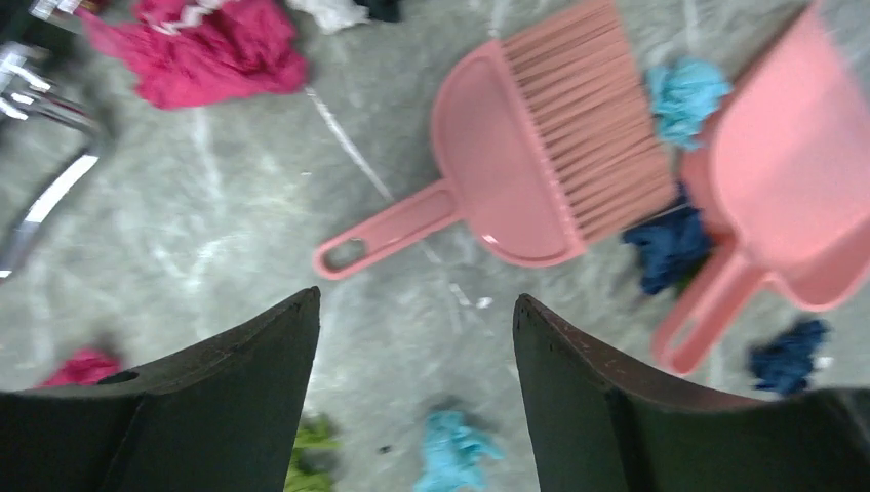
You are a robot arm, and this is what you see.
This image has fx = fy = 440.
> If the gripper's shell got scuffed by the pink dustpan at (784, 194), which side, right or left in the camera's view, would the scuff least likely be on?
left
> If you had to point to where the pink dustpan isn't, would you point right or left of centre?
left
